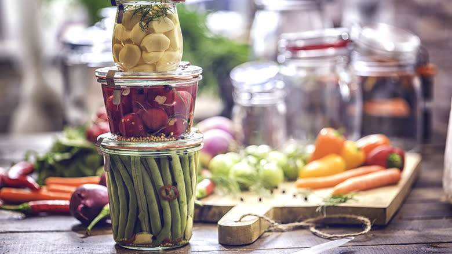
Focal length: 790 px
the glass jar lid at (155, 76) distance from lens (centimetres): 81.6
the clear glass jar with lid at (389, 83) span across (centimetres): 8.9
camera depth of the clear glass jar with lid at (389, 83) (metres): 1.242
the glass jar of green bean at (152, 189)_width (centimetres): 11.4
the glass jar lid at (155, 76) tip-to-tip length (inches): 4.2
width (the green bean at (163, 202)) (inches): 0.3
